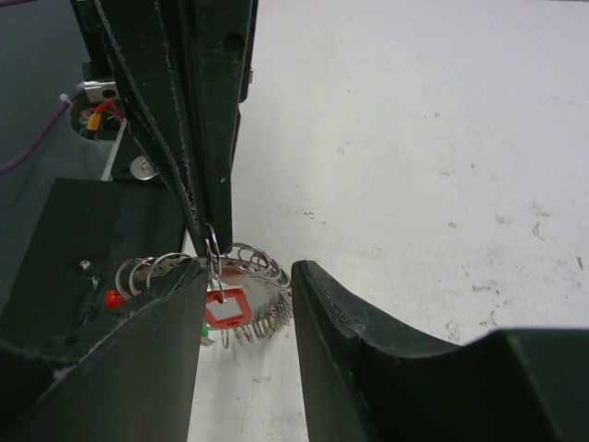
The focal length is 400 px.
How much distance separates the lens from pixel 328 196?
0.384m

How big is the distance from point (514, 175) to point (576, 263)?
9.8cm

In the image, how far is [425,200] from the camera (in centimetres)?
39.1

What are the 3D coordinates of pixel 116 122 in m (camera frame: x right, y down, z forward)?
(-0.187, -0.104, 0.401)

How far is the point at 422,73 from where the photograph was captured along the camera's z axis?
481mm

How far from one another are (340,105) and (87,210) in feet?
0.927

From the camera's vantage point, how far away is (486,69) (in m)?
0.492

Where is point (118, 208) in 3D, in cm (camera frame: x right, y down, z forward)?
(-16.4, -1.2, 35.6)

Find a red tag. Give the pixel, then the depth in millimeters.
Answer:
(225, 308), 189 millimeters

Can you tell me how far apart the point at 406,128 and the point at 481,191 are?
9.9cm

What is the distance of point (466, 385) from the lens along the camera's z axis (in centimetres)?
3.9

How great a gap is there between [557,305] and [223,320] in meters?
0.294

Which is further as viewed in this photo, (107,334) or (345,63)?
(345,63)

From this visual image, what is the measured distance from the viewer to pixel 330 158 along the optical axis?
0.407 metres

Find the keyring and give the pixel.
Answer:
(213, 245)

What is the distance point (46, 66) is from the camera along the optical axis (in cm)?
44.3

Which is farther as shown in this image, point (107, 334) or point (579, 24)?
point (579, 24)

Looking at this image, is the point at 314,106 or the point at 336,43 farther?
the point at 336,43

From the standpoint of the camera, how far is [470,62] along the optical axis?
1.629ft
